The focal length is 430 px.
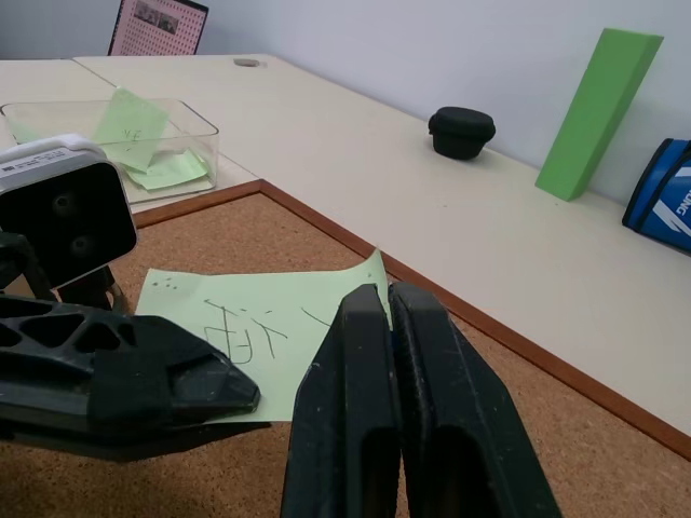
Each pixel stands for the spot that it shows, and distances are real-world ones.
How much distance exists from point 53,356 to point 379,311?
6.6cm

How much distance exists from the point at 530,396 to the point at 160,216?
27.7 cm

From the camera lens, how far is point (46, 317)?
92 mm

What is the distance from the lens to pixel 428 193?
1.538 feet

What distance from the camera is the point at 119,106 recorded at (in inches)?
14.96

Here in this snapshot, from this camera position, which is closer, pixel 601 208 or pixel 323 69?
pixel 601 208

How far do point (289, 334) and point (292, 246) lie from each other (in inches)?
7.74

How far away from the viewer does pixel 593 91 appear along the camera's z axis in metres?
0.481

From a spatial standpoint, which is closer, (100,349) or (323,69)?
(100,349)

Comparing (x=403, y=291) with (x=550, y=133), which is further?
(x=550, y=133)

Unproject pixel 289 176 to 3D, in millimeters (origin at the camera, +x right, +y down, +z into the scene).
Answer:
(-52, -86, 440)

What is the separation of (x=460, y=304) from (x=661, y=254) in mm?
304

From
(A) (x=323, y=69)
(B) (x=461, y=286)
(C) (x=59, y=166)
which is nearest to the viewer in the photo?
(C) (x=59, y=166)

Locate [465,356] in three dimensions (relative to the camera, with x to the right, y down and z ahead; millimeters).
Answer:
(21, 16, 70)

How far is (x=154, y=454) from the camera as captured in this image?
0.087m

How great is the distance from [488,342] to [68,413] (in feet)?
0.797

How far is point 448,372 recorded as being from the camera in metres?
0.065

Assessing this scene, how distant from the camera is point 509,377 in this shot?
25.1cm

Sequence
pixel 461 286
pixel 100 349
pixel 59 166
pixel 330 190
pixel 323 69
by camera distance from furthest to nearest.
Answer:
pixel 323 69, pixel 330 190, pixel 461 286, pixel 59 166, pixel 100 349

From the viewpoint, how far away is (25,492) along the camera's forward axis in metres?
0.156

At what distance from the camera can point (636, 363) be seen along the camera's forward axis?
295 millimetres

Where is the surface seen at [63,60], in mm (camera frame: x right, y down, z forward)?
(-420, -303, 638)

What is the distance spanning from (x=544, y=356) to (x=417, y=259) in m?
0.125
